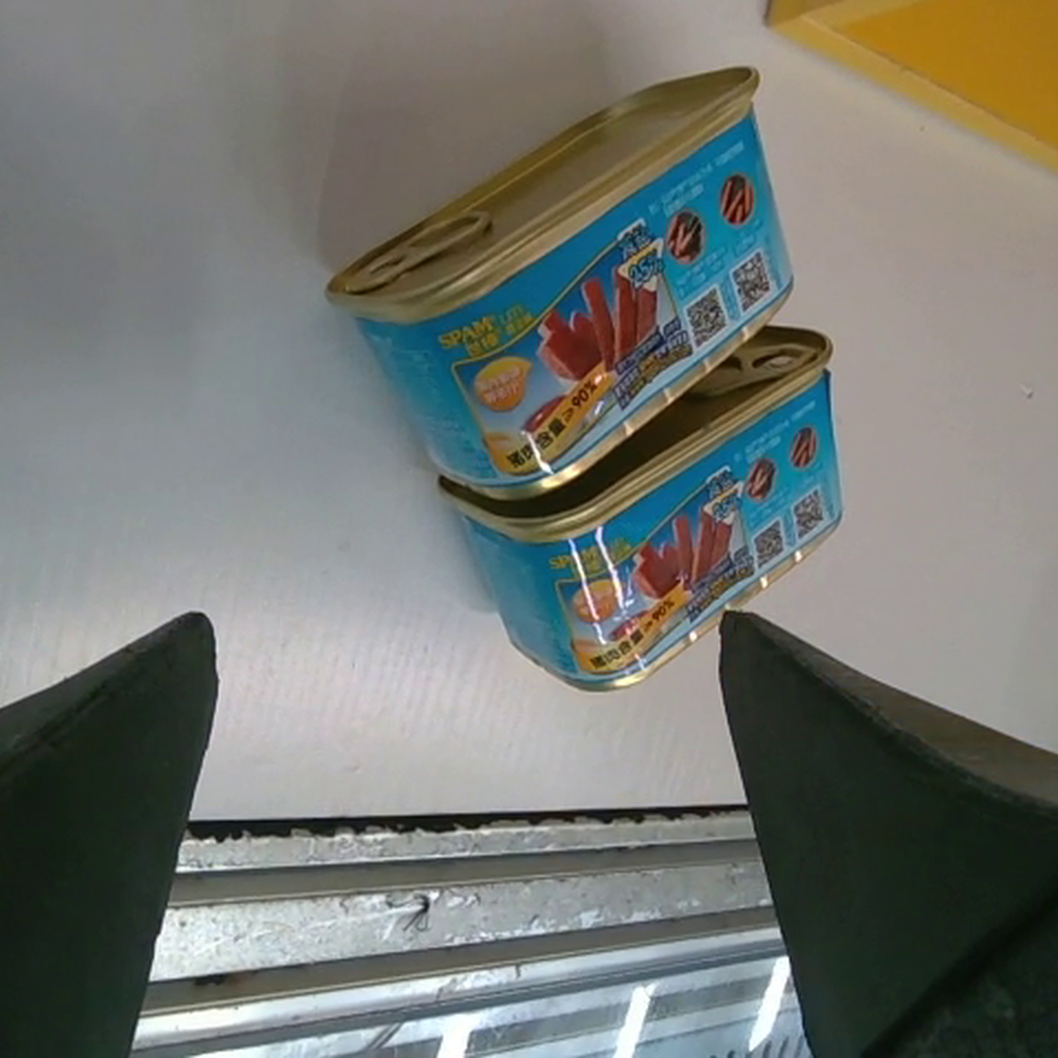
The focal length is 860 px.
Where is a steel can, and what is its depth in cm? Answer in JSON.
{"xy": [538, 318], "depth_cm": 16.4}
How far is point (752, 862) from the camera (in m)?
0.32
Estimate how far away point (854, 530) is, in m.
0.31
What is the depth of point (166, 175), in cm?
17.4
